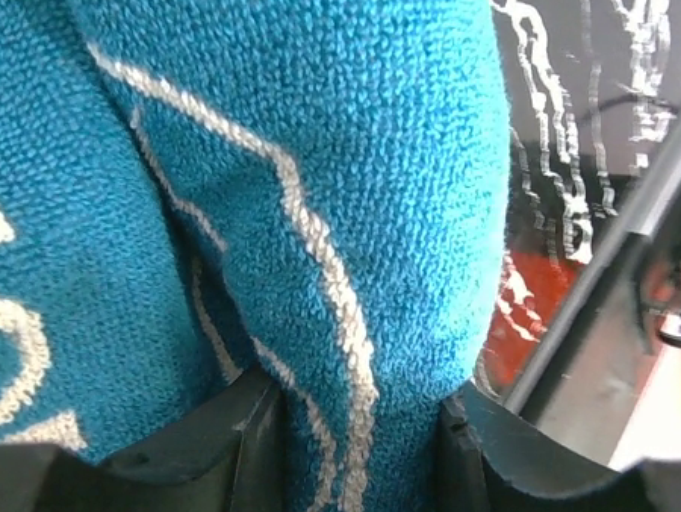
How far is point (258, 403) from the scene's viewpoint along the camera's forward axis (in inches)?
3.96

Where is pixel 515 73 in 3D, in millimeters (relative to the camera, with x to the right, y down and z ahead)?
(69, -72, 231)

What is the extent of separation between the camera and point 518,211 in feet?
0.817

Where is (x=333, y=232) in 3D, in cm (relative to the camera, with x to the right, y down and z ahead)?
(-0.1, -0.4, 10.0)

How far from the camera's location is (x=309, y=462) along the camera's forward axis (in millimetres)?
112

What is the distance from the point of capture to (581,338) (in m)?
0.321

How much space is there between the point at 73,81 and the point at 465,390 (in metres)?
0.089

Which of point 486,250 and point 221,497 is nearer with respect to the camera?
point 221,497

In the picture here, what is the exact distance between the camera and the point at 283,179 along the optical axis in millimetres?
99

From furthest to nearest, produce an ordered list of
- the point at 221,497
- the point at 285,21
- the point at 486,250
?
the point at 486,250 → the point at 285,21 → the point at 221,497

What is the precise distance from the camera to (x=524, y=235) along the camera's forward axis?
0.256m

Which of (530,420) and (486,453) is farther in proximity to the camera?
(530,420)

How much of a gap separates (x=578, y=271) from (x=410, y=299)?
231mm

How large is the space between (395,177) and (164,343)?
5.9cm

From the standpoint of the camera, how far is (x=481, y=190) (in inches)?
4.14

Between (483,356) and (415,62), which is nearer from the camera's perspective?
(415,62)

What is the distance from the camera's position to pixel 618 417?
0.375 meters

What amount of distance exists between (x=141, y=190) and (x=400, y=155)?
5.1cm

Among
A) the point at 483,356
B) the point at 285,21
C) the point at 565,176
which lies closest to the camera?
the point at 285,21

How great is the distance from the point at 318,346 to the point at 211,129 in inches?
1.63

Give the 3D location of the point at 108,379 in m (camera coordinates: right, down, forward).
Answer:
(-0.045, 0.024, 0.115)

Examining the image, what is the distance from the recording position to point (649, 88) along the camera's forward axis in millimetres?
333
